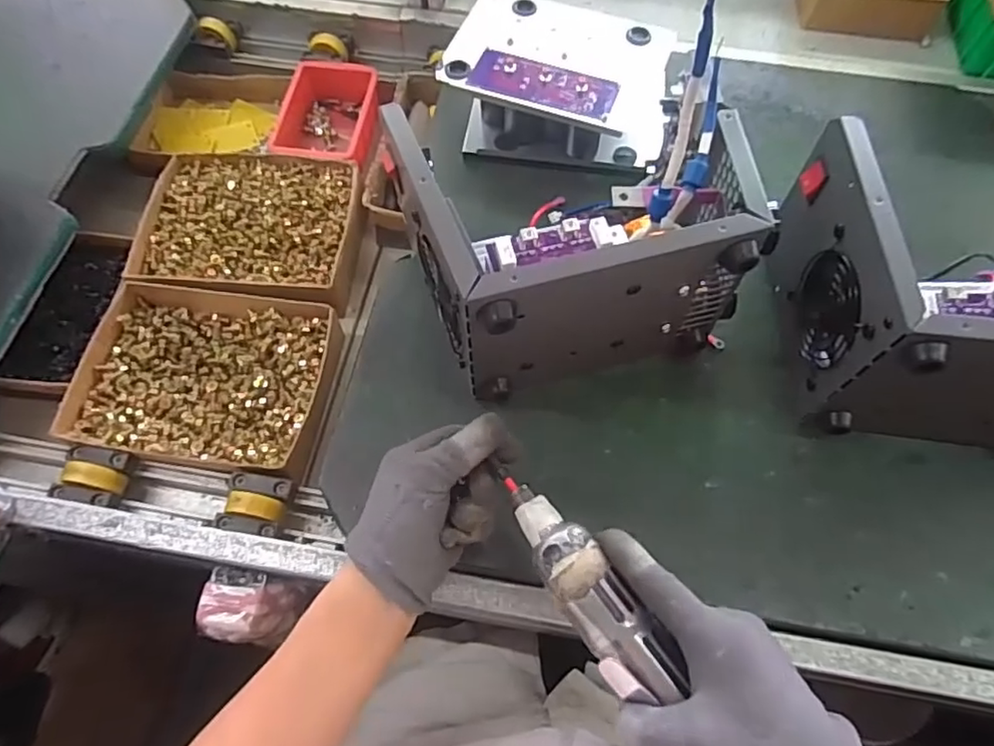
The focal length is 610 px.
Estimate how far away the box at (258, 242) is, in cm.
64.7
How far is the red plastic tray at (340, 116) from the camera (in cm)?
71.9
